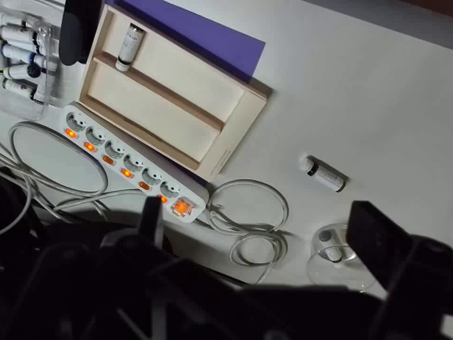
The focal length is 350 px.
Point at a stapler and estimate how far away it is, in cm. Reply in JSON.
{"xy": [74, 36], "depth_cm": 53.2}
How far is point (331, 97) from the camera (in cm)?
53.6
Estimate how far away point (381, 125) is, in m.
0.539
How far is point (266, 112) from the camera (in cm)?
57.3
